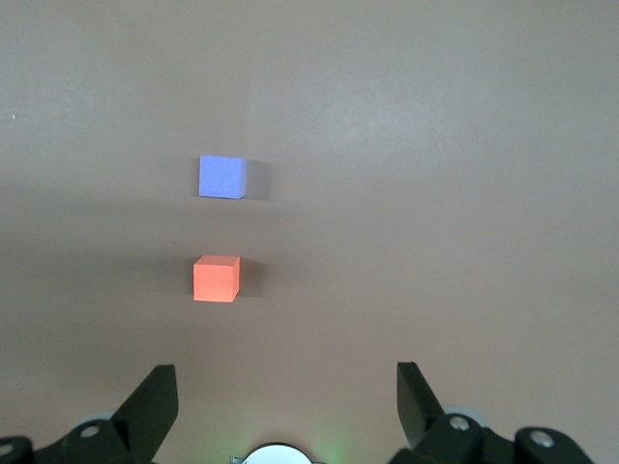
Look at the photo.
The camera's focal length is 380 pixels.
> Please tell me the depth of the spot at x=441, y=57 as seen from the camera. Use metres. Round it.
0.57 metres
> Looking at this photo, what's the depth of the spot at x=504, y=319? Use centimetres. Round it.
66 centimetres
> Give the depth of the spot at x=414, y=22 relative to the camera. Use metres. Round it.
0.56 metres
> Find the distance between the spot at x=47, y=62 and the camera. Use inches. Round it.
23 inches
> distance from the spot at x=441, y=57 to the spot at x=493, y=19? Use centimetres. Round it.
9 centimetres
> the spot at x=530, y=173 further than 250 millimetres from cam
Yes
